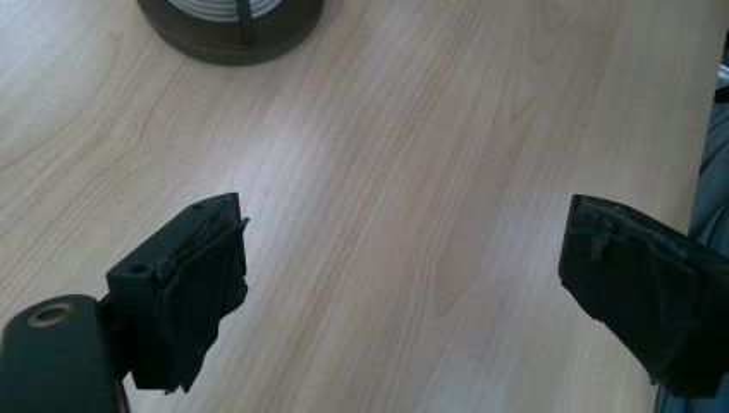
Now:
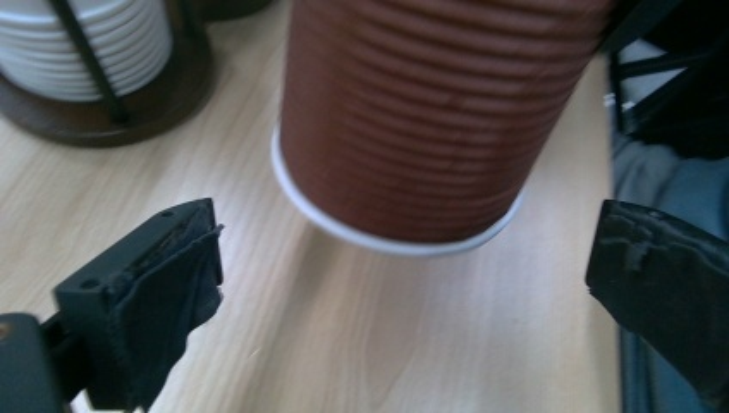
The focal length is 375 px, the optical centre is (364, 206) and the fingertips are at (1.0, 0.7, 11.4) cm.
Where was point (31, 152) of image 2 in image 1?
[177, 63]
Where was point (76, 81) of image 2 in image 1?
[219, 4]
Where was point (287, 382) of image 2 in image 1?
[369, 281]
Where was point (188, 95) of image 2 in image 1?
[304, 23]
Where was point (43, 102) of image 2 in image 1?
[189, 20]
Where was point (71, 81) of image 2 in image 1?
[215, 3]
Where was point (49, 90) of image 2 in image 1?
[195, 9]
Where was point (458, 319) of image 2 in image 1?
[521, 255]
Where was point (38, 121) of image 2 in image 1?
[185, 37]
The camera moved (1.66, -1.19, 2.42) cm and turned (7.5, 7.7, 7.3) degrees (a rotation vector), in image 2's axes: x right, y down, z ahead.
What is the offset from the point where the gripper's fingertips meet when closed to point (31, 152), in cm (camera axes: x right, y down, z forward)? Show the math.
Match in image 1: (177, 63)
Lens distortion: small
Corrected for the turn = (177, 63) rotated by (-7.5, -7.7, -7.3) degrees = (103, 136)
Parallax in x = 103 - 31 = 72 px
Pixels from centre = 103 - 364 = -261 px
Depth = (focal length * move right - pixels from centre * move ahead) / parallax = (375 * 1.66 - (-261) * 2.42) / 72 = (622.5 - (-631.62)) / 72 = 1254.12 / 72 = 17.4 cm
Right of the camera ≈ -15.6 cm
Down from the camera ≈ -2.6 cm
Offset = (right, down, depth) - fingertips = (-15.6, -2.6, 17.4) - (1.0, 0.7, 11.4) = (-16.6, -3.3, 6.0) cm
Is that point where the fingertips would close? no
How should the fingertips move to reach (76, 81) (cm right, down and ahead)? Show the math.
Match in image 1: (219, 4)
Lens distortion: small
Corrected for the turn = (219, 4) rotated by (-7.5, -7.7, -7.3) degrees = (146, 75)
Parallax in x = 146 - 76 = 70 px
Pixels from centre = 146 - 364 = -218 px
Depth = (focal length * move right - pixels from centre * move ahead) / parallax = (375 * 1.66 - (-218) * 2.42) / 70 = (622.5 - (-527.56)) / 70 = 1150.06 / 70 = 16.4 cm
Right of the camera ≈ -12.8 cm
Down from the camera ≈ -5.5 cm
Offset = (right, down, depth) - fingertips = (-12.8, -5.5, 16.4) - (1.0, 0.7, 11.4) = (-13.8, -6.2, 5.0) cm
Is that point where the fingertips would close? no
